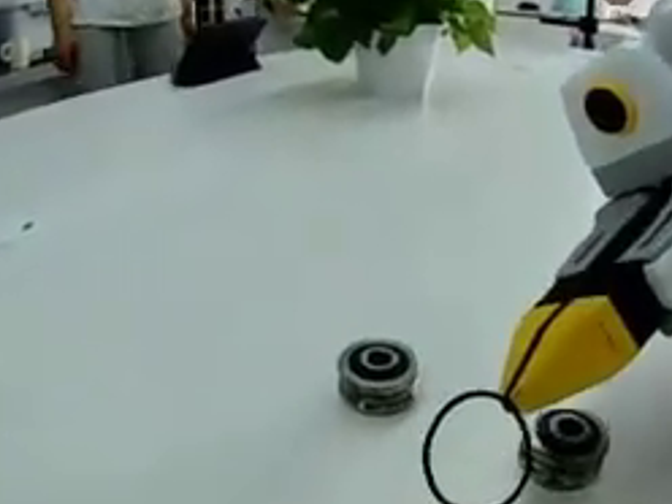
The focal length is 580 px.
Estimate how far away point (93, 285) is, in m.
0.372
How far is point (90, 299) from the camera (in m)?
0.357
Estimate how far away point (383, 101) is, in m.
0.897
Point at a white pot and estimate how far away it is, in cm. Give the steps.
Position in the image: (399, 74)
Opposite edges: (359, 63), (432, 63)
Size in pixels = 432 − 359 = 73 px
Actual size ≈ 12.0 cm
Depth = focal length × actual size / size in pixels = 580 × 12.0 / 73 = 95.3 cm
